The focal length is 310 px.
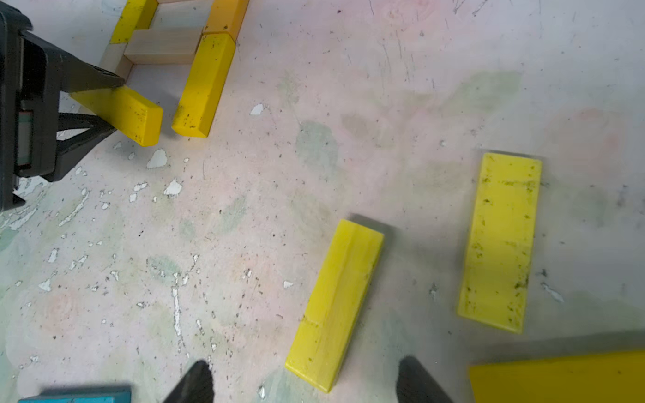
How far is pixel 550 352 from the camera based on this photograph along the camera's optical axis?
0.577 feet

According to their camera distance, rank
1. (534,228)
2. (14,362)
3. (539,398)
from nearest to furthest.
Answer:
(539,398)
(534,228)
(14,362)

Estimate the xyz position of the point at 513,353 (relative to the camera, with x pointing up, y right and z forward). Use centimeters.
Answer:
(-7.6, 10.1, 17.9)

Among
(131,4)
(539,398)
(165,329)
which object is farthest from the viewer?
(131,4)

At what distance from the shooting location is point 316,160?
0.235 metres

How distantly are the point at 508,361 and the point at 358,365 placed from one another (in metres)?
0.080

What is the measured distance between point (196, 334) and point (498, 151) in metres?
0.234

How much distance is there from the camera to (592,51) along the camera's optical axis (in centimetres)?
21.4

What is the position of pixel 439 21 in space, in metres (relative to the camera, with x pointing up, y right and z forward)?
(0.129, 0.089, 0.244)

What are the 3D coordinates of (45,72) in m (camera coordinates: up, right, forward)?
(0.065, -0.149, 0.153)

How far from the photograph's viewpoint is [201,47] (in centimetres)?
27.5

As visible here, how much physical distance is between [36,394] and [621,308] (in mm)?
396

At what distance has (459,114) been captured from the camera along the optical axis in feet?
0.724

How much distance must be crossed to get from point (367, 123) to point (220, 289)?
0.516 feet

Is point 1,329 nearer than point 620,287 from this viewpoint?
No

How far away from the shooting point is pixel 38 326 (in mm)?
250

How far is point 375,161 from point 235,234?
0.115 meters

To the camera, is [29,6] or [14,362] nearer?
[14,362]

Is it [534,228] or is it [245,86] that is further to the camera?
[245,86]

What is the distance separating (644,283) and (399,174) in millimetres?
132

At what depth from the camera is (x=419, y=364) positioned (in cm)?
18.7

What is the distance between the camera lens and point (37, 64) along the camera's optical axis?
0.496ft

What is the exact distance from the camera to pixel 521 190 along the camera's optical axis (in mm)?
187
